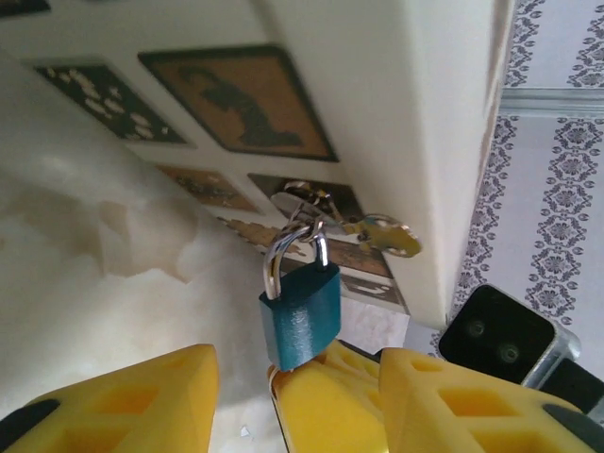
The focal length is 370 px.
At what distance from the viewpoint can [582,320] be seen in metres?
0.589

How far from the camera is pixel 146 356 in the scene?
0.406 ft

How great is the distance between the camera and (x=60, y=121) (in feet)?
0.283

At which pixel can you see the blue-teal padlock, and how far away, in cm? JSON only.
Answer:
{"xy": [302, 316], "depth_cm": 10.0}

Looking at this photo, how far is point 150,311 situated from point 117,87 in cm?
7.5

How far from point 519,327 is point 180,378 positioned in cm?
14.2

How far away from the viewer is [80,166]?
0.092m

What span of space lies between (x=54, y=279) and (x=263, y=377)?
0.136 metres

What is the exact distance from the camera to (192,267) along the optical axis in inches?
5.35

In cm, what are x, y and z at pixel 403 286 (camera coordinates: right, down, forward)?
(3.9, 2.1, 13.5)

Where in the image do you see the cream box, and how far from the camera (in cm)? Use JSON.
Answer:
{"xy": [406, 113], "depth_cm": 5.1}

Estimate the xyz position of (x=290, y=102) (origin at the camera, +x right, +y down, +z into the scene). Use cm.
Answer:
(-0.1, -2.0, 5.8)

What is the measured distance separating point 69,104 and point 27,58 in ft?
0.053

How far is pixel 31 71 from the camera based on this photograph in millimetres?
78

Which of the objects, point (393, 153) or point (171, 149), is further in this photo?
point (171, 149)

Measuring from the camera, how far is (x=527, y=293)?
0.629 meters

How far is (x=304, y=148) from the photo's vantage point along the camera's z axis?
70mm

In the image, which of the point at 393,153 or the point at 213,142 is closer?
the point at 393,153
